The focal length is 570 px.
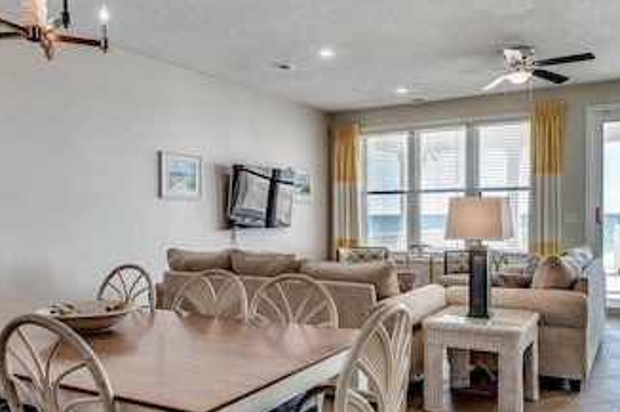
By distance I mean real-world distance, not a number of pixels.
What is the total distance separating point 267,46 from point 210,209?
6.31 ft

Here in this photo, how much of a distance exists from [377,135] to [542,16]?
4.12 meters

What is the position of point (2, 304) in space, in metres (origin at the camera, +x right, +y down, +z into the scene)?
(-1.53, 0.49, 2.84)

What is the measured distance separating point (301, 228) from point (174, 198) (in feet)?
8.05

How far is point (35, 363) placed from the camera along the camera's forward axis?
145cm

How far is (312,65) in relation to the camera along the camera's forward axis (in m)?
5.64

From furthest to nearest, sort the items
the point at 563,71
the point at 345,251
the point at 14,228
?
1. the point at 345,251
2. the point at 563,71
3. the point at 14,228

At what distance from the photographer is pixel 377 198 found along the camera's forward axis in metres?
8.27

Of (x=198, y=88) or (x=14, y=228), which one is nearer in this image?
(x=14, y=228)

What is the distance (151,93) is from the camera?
531 cm

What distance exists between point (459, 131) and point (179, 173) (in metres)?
3.92

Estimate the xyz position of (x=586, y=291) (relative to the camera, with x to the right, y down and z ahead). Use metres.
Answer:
(1.91, 0.58, 3.95)

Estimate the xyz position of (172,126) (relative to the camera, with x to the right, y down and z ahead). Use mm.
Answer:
(-1358, -792, 5539)

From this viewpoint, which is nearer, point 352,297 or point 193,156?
point 352,297

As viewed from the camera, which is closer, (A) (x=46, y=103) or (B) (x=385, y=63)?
(A) (x=46, y=103)

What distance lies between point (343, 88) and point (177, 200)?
2445 millimetres

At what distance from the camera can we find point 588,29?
14.8 feet

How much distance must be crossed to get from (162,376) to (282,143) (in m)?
5.77

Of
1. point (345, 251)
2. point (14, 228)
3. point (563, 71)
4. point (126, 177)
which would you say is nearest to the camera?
point (14, 228)

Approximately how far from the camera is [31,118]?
424 cm

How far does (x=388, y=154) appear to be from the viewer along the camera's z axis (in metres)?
8.18

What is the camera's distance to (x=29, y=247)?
4225 millimetres

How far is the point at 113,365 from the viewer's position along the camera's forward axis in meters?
1.75
